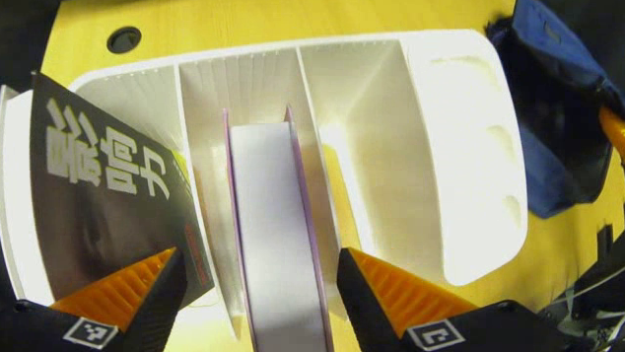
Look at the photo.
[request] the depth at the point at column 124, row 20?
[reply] about 32.8 centimeters
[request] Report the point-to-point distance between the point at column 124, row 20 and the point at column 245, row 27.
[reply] about 17.7 centimeters
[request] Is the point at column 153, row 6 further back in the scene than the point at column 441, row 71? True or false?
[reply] true
